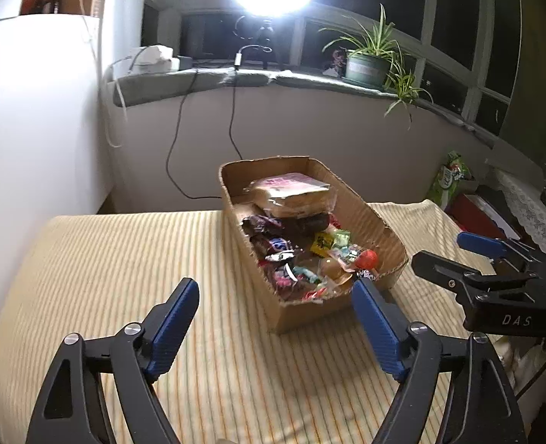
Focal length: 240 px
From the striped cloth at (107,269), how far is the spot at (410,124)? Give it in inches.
34.2 inches
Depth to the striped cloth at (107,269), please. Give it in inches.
9.7 inches
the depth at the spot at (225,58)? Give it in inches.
42.7 inches
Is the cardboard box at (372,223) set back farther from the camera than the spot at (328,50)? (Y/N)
N
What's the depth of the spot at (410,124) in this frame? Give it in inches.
25.2 inches
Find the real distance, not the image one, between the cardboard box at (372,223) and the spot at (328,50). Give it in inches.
49.0 inches
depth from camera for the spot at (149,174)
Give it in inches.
23.6 inches
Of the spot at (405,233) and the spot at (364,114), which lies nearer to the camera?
the spot at (405,233)
